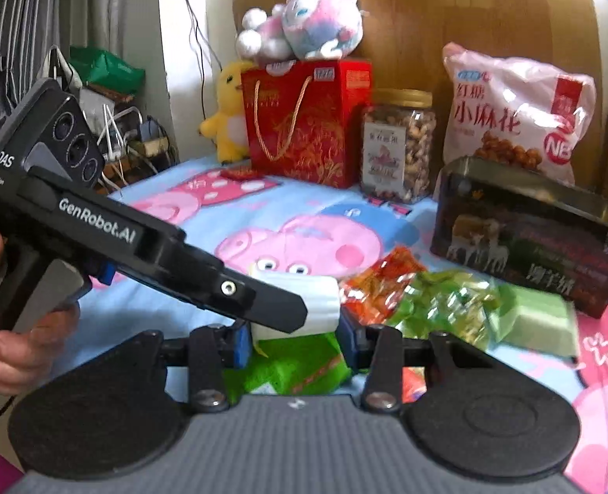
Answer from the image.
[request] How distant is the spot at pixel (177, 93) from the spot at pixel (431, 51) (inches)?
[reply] About 25.4 inches.
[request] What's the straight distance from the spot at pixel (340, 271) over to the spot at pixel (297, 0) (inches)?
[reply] I'd say 17.3 inches.
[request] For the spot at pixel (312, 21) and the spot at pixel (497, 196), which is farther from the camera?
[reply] It would be the spot at pixel (312, 21).
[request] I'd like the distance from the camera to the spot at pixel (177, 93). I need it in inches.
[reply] About 26.4 inches.
